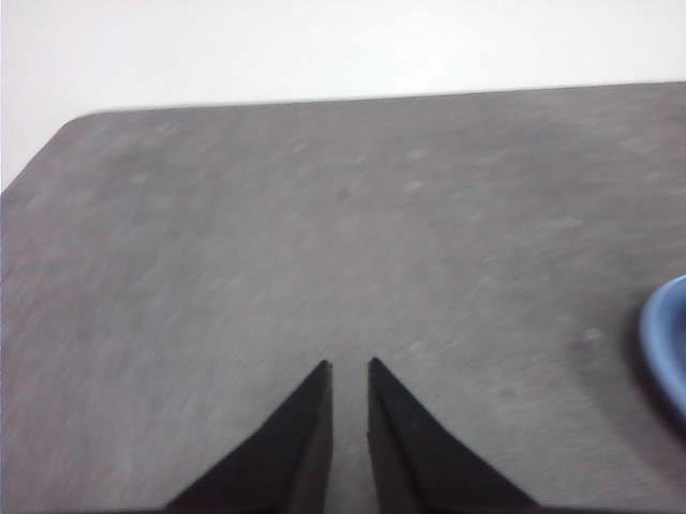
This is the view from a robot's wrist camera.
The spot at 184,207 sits 47 cm from the camera.
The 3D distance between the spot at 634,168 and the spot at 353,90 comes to 37 cm.
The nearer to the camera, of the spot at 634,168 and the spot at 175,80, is the spot at 634,168.
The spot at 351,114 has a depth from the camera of 66 cm.
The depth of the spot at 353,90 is 70 cm.
